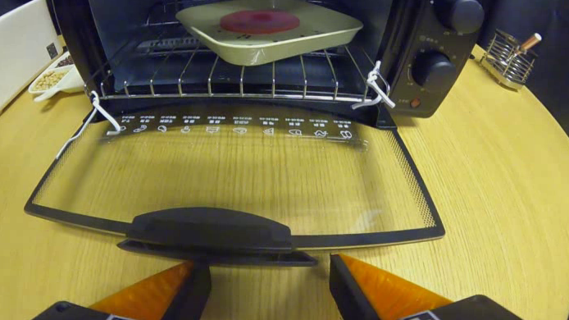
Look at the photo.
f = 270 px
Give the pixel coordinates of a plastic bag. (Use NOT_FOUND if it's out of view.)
NOT_FOUND
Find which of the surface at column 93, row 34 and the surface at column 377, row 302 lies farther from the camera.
surface at column 93, row 34
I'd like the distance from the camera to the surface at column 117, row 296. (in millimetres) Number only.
86
